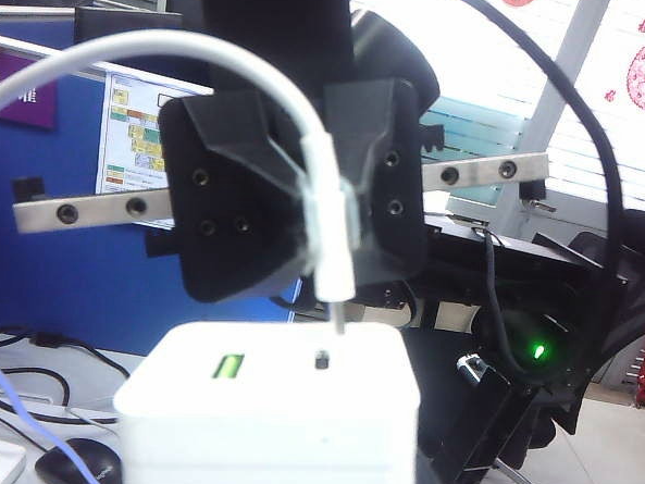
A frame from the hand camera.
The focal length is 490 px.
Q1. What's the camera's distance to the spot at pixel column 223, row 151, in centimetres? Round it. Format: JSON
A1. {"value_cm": 14}

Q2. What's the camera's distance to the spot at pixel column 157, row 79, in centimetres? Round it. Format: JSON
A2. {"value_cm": 65}

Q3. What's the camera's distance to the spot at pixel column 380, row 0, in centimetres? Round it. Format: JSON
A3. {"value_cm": 156}

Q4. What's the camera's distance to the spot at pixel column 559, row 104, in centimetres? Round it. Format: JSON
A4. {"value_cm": 163}

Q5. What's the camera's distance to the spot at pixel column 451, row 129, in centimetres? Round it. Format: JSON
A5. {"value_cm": 171}

